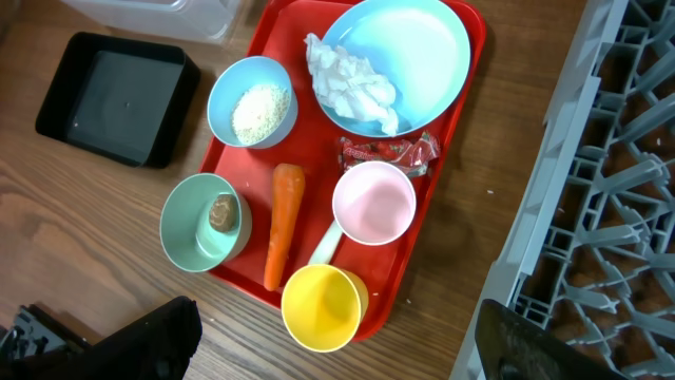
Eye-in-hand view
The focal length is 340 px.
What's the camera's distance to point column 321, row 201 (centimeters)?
About 41.5 centimeters.

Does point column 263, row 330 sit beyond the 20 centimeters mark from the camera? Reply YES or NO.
YES

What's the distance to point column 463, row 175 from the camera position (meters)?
Point column 463, row 175 sits about 0.373 meters away.

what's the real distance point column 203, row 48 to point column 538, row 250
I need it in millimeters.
The distance is about 520 millimeters.

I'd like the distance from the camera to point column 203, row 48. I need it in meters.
Looks like 0.526 meters.

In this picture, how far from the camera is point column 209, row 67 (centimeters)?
Point column 209, row 67 sits about 51.5 centimeters away.

